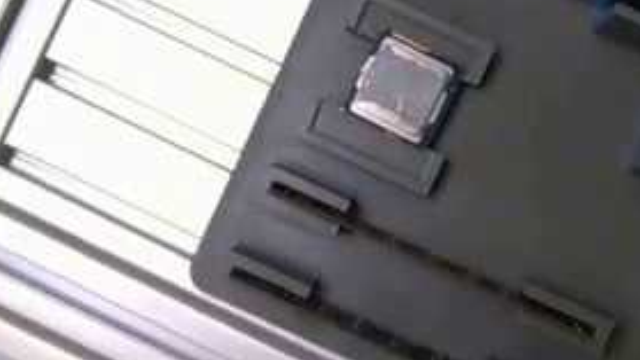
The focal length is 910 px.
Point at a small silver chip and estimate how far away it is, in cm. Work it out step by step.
Pixel: (404, 88)
Edges: (361, 69), (443, 110)
Apparent span = sqrt((443 - 361)**2 + (110 - 69)**2) = 92 px
Real span ~ 3.5 cm
Distance from the camera = focal length * real span / apparent span = 910 * 3.5 / 92 = 34.6 cm
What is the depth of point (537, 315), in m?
0.345
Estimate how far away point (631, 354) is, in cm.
36.2
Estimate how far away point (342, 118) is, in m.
0.355
